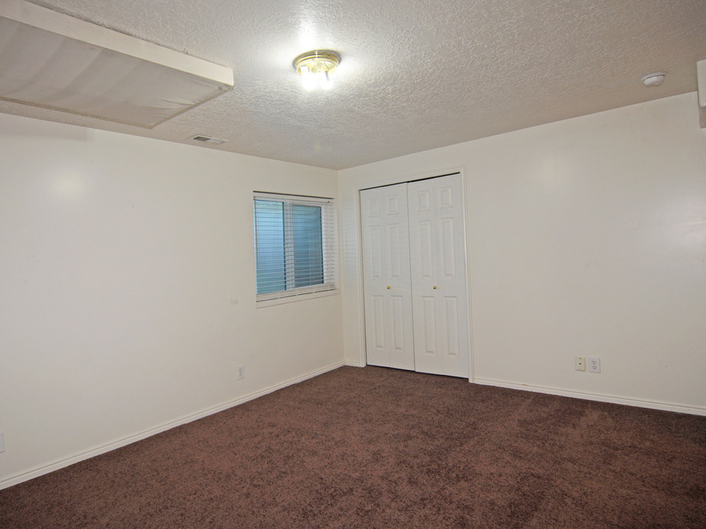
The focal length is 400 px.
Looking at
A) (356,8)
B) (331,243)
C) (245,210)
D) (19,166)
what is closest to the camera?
(356,8)

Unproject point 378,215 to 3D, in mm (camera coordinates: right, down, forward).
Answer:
(297, -566, 4689)

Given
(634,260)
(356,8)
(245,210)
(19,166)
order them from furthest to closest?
(245,210) > (634,260) > (19,166) > (356,8)

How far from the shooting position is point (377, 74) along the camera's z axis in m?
2.34

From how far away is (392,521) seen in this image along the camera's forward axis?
6.51ft

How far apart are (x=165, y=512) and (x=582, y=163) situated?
380 cm

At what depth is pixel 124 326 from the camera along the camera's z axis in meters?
3.01

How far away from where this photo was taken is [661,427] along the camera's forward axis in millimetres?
2800

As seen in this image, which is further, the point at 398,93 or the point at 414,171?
the point at 414,171

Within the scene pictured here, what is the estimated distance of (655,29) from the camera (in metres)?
2.05

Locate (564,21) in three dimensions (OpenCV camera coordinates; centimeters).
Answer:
(100, -115, 192)

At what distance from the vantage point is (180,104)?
2.38 meters

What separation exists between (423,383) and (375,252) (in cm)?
157

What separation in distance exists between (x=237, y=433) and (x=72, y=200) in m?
2.07

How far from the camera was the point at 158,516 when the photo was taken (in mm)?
2099

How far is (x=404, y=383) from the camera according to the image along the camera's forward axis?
409 centimetres

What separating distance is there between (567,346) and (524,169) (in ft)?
5.22

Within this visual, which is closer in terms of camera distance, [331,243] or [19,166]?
[19,166]

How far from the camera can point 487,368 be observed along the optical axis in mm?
3895

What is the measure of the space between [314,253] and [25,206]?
107 inches

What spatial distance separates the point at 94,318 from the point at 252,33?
2.24 metres

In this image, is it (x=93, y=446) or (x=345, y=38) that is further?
(x=93, y=446)

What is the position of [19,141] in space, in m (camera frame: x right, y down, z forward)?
(-2.15, -0.79, 2.56)
